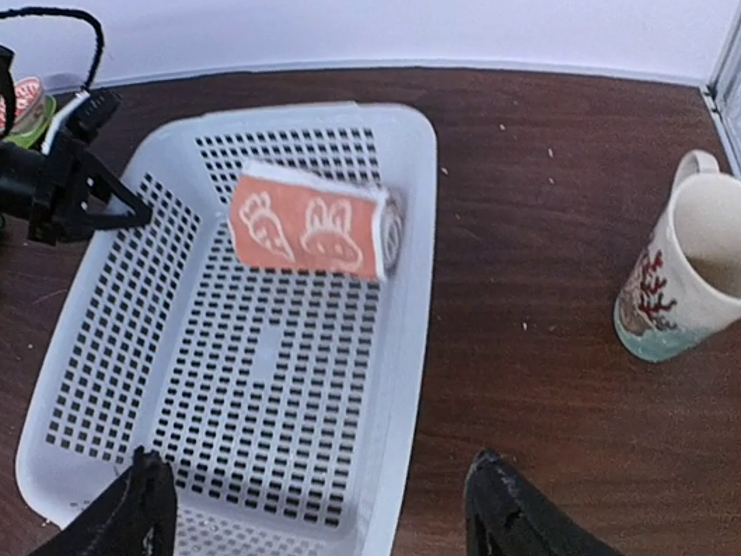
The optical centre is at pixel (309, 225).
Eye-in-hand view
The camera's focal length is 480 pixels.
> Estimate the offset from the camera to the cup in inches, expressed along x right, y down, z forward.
(8.7, 1.5, 8.5)
